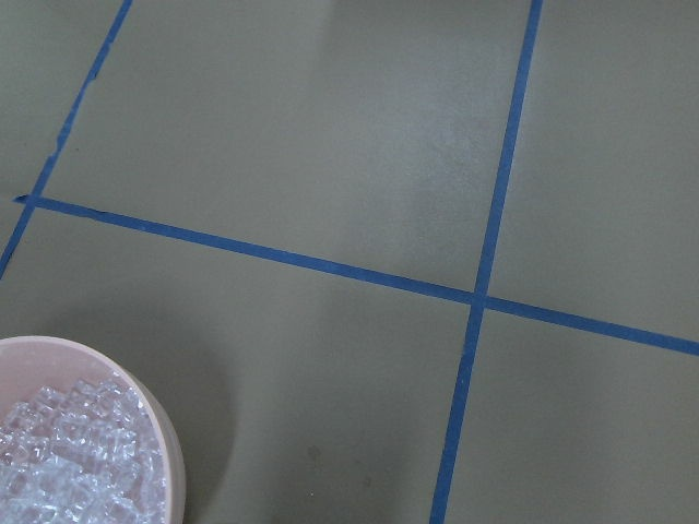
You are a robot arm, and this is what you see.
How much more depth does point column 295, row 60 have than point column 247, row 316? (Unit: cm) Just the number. 7.3
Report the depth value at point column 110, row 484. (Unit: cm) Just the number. 33.7
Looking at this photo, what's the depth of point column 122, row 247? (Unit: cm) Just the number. 43.6
